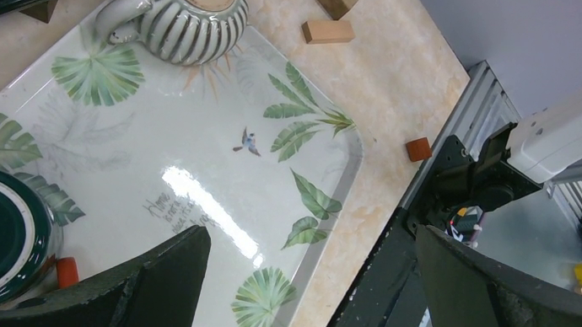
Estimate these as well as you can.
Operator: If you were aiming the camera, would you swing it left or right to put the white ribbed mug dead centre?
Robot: left
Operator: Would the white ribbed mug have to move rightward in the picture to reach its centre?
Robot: yes
